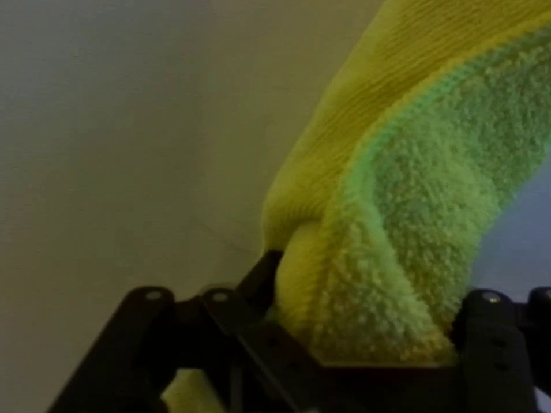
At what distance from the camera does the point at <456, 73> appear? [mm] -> 120 millimetres.
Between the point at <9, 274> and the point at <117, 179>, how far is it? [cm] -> About 6 centimetres apart.
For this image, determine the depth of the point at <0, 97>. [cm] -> Depth: 15 centimetres.
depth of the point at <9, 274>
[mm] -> Somewhere near 167 millimetres.
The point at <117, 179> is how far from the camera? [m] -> Estimated at 0.16 metres.
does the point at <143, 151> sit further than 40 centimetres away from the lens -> no
